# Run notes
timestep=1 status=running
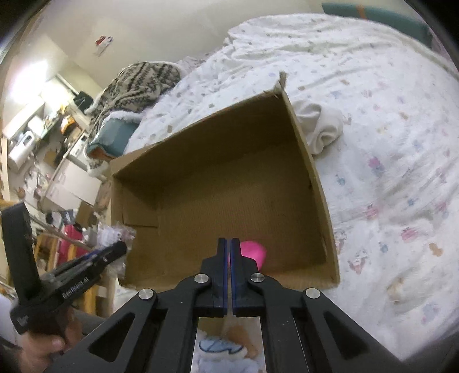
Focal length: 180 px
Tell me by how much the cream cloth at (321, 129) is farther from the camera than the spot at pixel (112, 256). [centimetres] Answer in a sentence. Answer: How much farther the cream cloth at (321, 129) is than the spot at pixel (112, 256) from the camera: 4.8 centimetres.
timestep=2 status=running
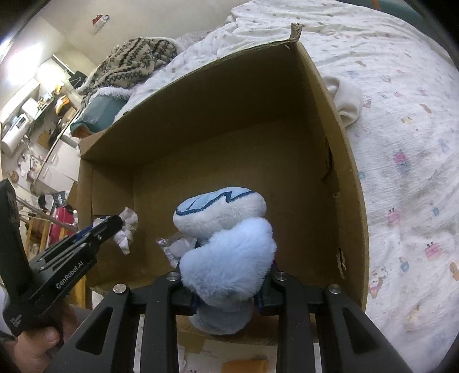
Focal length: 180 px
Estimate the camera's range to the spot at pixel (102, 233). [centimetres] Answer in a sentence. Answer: The spot at pixel (102, 233) has a depth from the camera of 14.5 centimetres.
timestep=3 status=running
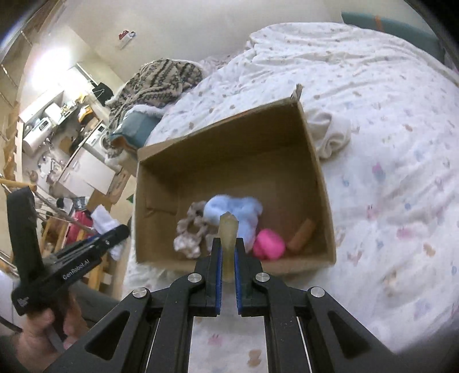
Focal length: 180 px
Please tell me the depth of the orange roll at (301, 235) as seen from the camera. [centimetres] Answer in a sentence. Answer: The orange roll at (301, 235) sits 22.9 centimetres from the camera.
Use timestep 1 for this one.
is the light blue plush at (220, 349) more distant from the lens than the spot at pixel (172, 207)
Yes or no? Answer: no
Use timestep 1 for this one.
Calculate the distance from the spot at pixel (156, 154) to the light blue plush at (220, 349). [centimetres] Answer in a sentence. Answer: The segment joining the spot at pixel (156, 154) and the light blue plush at (220, 349) has a length of 26.0 centimetres.
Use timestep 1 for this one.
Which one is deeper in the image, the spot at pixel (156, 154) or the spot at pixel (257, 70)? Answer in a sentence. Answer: When the spot at pixel (257, 70) and the spot at pixel (156, 154) are compared by camera distance, the farther is the spot at pixel (257, 70).
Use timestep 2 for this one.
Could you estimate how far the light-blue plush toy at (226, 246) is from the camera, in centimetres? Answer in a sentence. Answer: The camera sees the light-blue plush toy at (226, 246) at a depth of 7.5 centimetres.
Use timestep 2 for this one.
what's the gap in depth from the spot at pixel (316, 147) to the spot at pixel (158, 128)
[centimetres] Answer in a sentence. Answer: The spot at pixel (158, 128) is farther from the camera than the spot at pixel (316, 147) by 2.4 centimetres.
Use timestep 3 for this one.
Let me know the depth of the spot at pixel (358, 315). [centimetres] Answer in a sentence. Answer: Along the camera's viewing axis, the spot at pixel (358, 315) is 13.0 centimetres out.
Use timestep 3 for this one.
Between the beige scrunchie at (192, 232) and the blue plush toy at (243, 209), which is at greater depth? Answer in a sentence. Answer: Depth comparison of the beige scrunchie at (192, 232) and the blue plush toy at (243, 209): the farther is the beige scrunchie.
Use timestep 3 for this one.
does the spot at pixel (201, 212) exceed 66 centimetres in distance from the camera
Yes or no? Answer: no
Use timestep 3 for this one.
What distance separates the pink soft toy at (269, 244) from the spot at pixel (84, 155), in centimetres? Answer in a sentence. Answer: The actual distance between the pink soft toy at (269, 244) and the spot at pixel (84, 155) is close to 291.2 centimetres.
